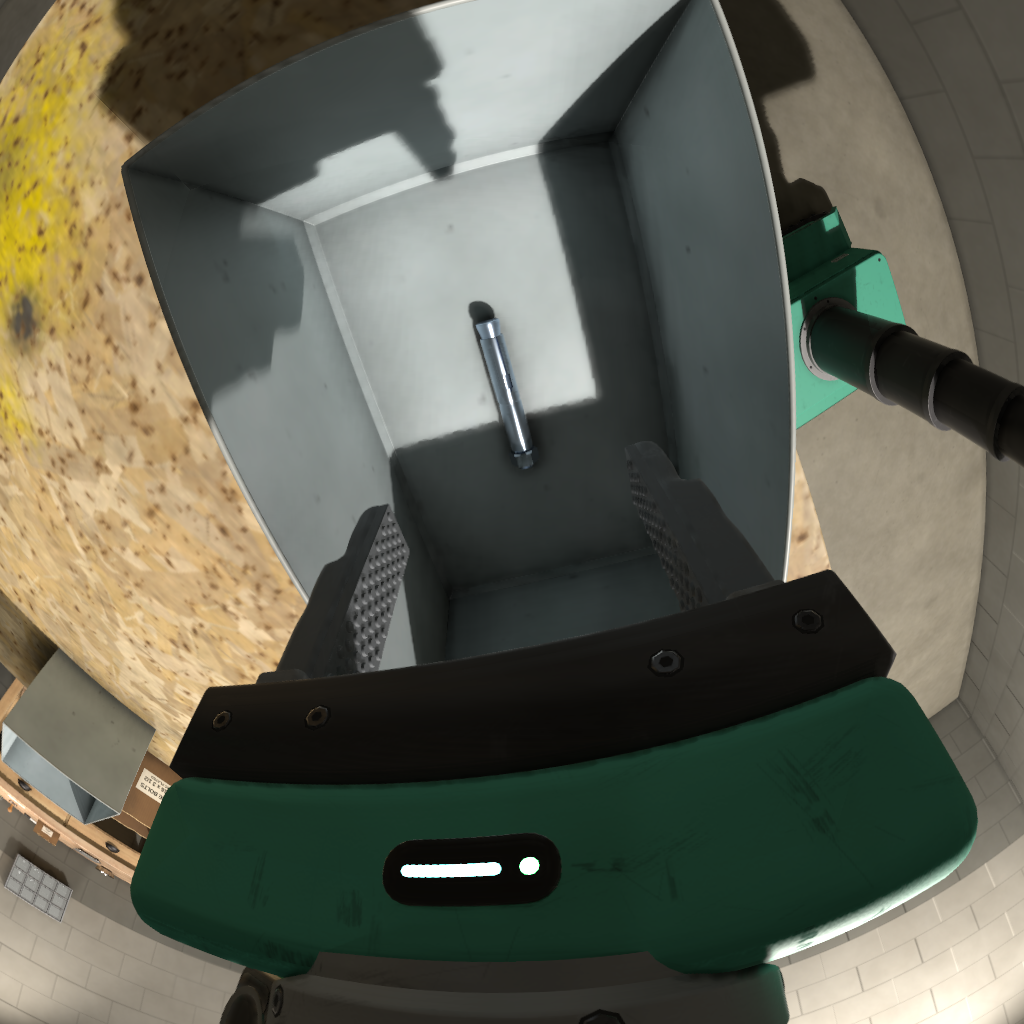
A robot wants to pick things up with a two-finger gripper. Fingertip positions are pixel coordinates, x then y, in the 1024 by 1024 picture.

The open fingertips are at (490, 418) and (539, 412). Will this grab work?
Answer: Yes

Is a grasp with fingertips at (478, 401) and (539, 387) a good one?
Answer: Yes

